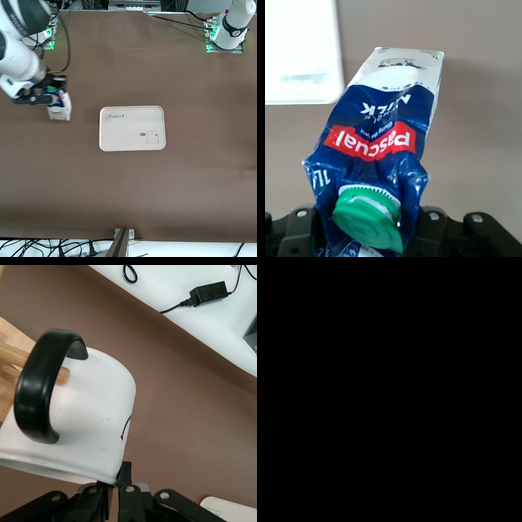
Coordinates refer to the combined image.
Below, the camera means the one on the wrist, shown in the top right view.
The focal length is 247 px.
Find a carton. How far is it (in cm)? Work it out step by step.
Pixel: (380, 161)
Endpoints: (315, 145), (421, 159)
Apparent size = √((421 − 315)² + (159 − 145)²) = 107 px
Actual size ≈ 5.5 cm
Distance from the camera = focal length × actual size / apparent size = 247 × 5.5 / 107 = 12.7 cm
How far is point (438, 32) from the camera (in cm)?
39.8
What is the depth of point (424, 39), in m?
0.405
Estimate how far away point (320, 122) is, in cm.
47.7
